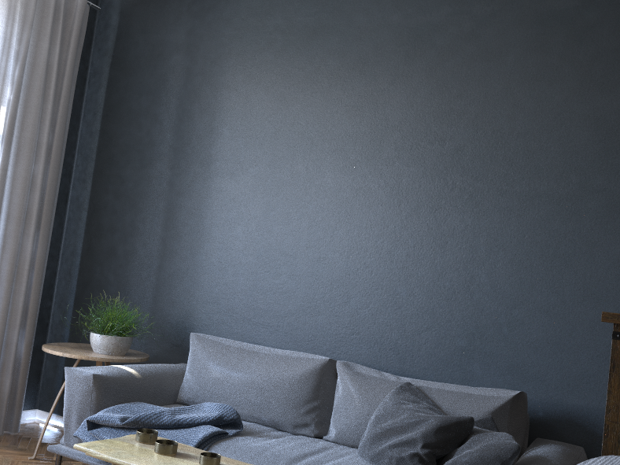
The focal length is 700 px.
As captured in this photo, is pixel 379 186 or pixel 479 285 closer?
pixel 479 285

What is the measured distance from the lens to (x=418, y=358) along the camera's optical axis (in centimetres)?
347

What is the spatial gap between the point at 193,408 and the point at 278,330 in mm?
768

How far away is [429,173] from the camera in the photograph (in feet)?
11.7

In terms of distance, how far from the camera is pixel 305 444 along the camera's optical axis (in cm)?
313

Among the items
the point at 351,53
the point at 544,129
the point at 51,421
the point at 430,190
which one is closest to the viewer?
the point at 544,129

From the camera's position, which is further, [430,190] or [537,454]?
[430,190]

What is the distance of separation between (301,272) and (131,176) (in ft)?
4.68

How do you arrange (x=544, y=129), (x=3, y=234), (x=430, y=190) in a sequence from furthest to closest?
(x=3, y=234) → (x=430, y=190) → (x=544, y=129)

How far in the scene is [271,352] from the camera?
139 inches

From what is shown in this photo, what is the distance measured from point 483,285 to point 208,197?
1729mm

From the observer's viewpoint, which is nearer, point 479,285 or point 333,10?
point 479,285

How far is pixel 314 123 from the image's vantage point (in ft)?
12.9

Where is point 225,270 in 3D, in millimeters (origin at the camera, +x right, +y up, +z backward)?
(-495, -221, -4073)

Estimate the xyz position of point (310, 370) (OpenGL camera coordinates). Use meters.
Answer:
(0.00, -0.66, -3.36)

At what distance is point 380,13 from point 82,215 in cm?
236

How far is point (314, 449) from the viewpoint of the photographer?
9.99 ft

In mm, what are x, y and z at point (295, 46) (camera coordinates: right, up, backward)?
(-85, 1081, -4045)

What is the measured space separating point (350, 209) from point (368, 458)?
4.52 ft

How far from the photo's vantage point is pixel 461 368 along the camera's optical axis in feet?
11.0

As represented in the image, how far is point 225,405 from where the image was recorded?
3.19 m

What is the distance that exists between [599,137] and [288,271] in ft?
5.62

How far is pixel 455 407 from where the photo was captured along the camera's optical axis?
9.80ft
